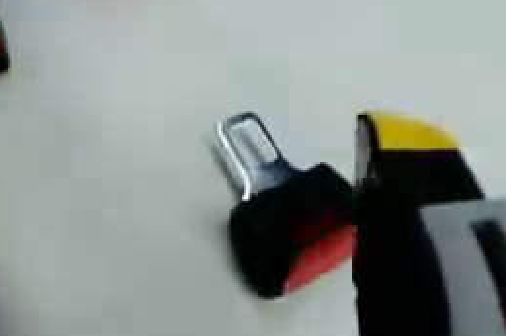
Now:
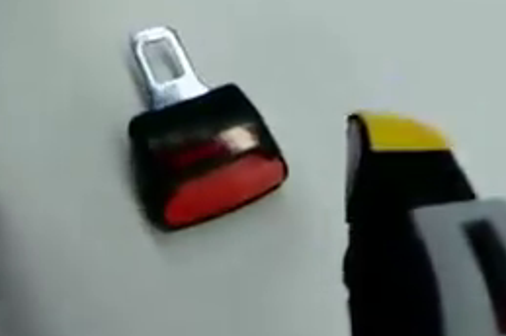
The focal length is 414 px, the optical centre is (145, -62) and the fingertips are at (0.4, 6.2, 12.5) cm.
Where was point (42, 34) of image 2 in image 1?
[115, 121]
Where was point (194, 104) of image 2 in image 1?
[299, 189]
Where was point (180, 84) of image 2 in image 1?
[270, 169]
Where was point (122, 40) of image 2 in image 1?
[204, 129]
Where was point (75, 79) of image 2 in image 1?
[160, 169]
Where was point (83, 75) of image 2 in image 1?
[167, 164]
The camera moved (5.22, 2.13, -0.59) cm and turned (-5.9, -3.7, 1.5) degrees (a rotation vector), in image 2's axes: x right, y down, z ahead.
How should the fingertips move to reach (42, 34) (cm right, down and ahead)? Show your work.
In image 1: (115, 121)
Lens distortion: large, but it mostly cancels out here
Corrected for the turn = (115, 121) rotated by (5.9, 3.7, -1.5) degrees = (147, 72)
Parallax in x = 147 - 42 = 105 px
Pixels from centre = 147 - 145 = 2 px
Depth = (focal length * move right - pixels from centre * move ahead) / parallax = (414 * 5.22 - 2 * (-0.59)) / 105 = (2161.08 - (-1.18)) / 105 = 2162.26 / 105 = 20.6 cm
Right of the camera ≈ -5.4 cm
Down from the camera ≈ 5.0 cm
From the fingertips = (right, down, depth) - fingertips = (-5.4, 5.0, 20.6) - (0.4, 6.2, 12.5) = (-5.8, -1.2, 8.1) cm
If I closed now, would that point be between the fingertips? no
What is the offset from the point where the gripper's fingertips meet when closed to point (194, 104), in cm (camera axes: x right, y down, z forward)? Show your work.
In image 1: (299, 189)
Lens distortion: too large to triangulate
Depth ≈ 14.0 cm
Right of the camera ≈ 1.8 cm
Down from the camera ≈ 6.0 cm
From the fingertips = (right, down, depth) - fingertips = (1.8, 6.0, 14.0) - (0.4, 6.2, 12.5) = (1.4, -0.2, 1.5) cm
If I closed now, would that point be between the fingertips? maybe
